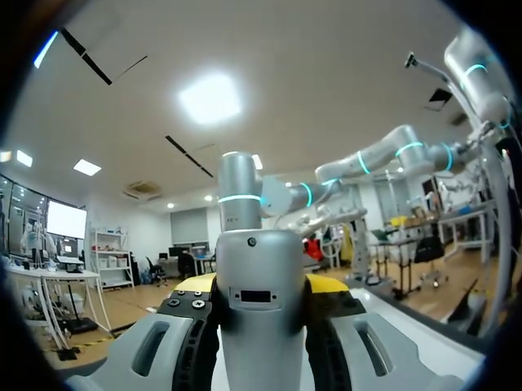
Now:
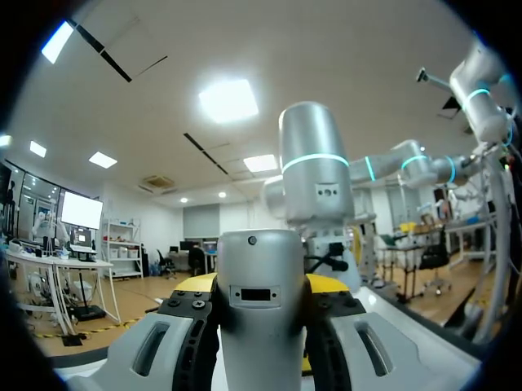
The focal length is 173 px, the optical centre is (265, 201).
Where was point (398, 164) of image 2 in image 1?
[392, 154]
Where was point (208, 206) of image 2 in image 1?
[195, 210]
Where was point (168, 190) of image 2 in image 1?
[154, 196]
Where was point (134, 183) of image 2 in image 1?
[120, 190]
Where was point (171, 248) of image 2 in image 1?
[160, 255]
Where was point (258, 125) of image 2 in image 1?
[241, 125]
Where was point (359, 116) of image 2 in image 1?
[344, 111]
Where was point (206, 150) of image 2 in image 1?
[189, 152]
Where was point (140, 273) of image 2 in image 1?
[131, 282]
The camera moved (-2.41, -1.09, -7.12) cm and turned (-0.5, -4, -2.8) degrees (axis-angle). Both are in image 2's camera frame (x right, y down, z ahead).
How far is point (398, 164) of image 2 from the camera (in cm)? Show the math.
Match in image 1: (392, 154)
Lens distortion: too large to triangulate
Depth ≈ 52.4 cm
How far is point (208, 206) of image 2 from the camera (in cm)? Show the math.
Match in image 1: (195, 210)
Lens distortion: small
With the camera's turn undone = (195, 210) rotated by (0.5, 4, 2.8) degrees = (208, 205)
Parallax in y = 205 - 206 = -1 px, too small to triangulate
Depth ≈ 548.8 cm
